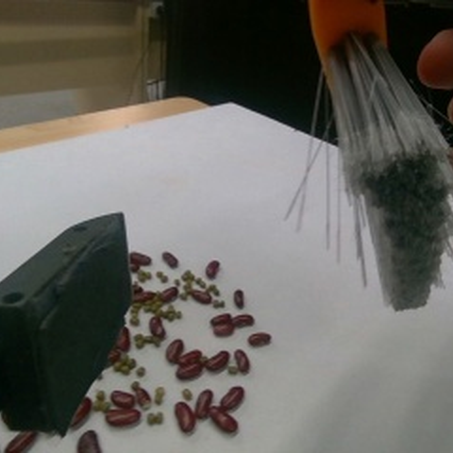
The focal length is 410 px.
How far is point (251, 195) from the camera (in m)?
0.411
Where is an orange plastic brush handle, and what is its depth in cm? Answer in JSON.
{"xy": [344, 21], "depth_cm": 11.7}
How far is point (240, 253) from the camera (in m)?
0.329
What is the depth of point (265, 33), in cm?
102.8
